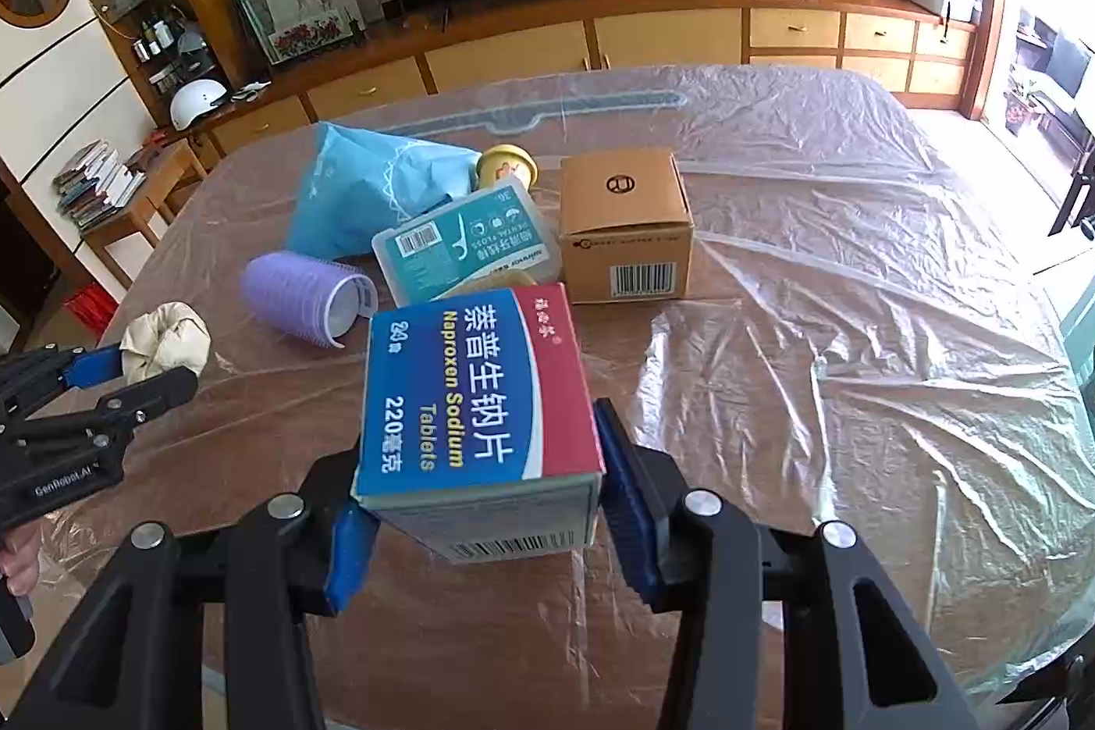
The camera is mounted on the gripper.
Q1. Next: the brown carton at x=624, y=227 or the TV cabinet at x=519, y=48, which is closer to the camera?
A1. The brown carton.

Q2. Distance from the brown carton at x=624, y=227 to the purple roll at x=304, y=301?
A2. 15.3 centimetres.

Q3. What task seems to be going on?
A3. Picking up or moving tabletop items with grippers.

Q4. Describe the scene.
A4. A gripper holds a blue and red medicine box above a table covered in clear plastic. Behind it are a light blue packet, a purple roll, a teal-labelled plastic case and a brown cardboard box. A second gripper on the left holds a crumpled cream-coloured item, and wooden cabinets line the back of the room.

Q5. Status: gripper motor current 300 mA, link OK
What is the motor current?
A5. The gripper motor current is 300 mA.

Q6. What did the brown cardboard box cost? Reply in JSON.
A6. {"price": null, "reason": "can't tell from the photo"}

